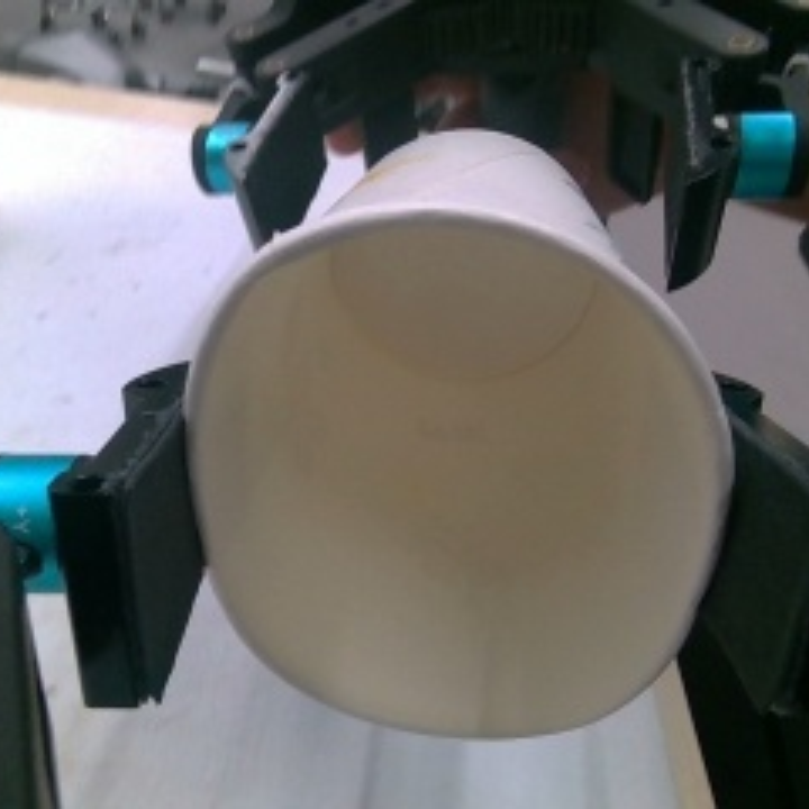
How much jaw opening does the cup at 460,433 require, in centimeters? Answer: about 6.4 cm
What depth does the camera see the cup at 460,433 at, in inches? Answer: about 5.1 in
